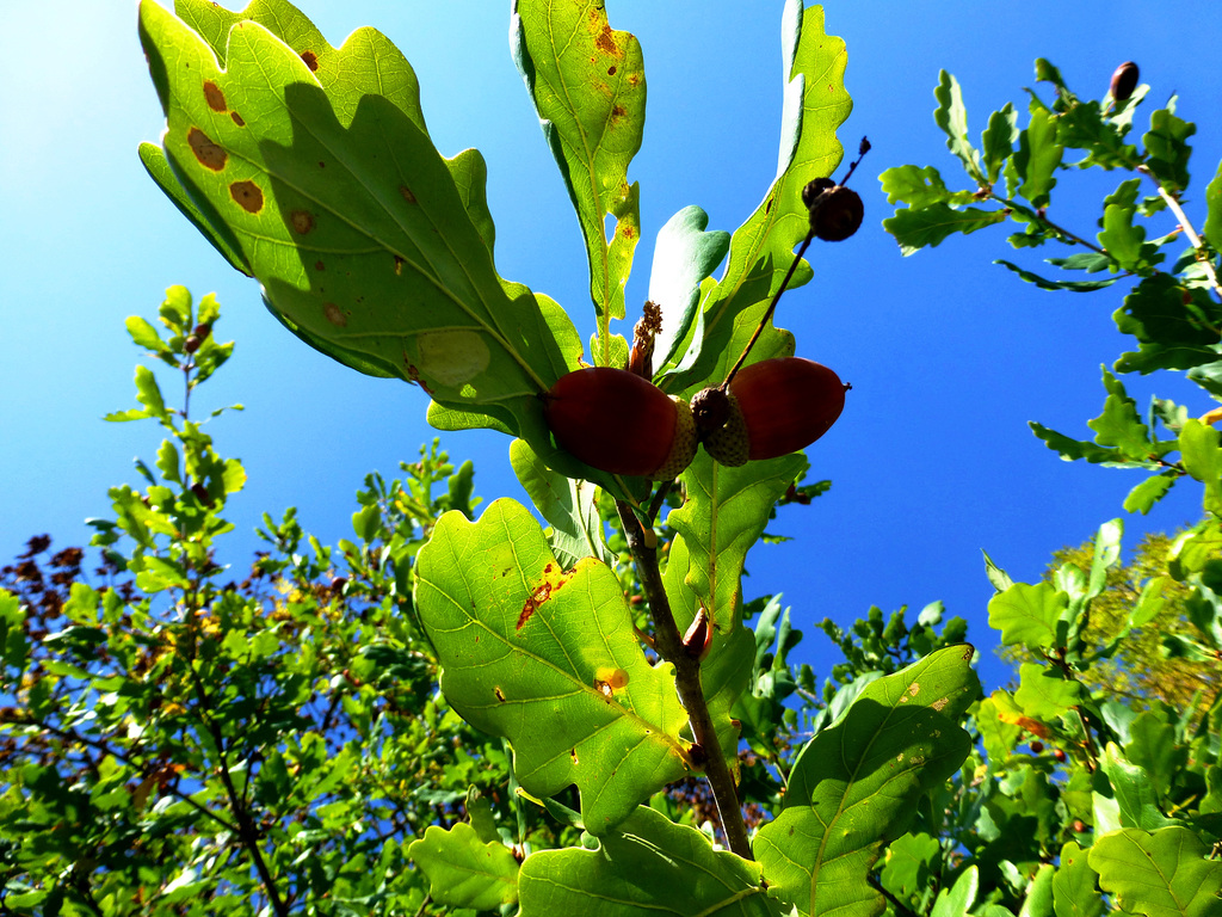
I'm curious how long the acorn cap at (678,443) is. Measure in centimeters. About 1.4 cm
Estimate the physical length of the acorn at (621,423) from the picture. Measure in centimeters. About 2.6 cm
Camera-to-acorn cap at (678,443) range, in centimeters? About 15.4 cm
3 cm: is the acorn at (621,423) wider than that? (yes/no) No
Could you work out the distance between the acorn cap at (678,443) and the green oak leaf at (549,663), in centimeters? About 4.5 cm
